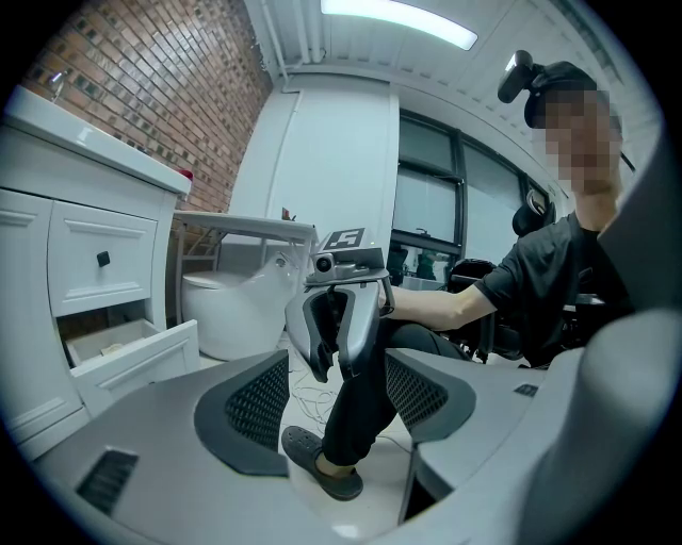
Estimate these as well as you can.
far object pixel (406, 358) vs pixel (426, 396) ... pixel (406, 358)
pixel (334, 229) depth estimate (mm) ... 1178
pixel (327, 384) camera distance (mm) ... 675
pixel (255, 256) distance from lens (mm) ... 1129
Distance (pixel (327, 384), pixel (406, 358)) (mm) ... 772
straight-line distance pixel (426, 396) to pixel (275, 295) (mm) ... 740
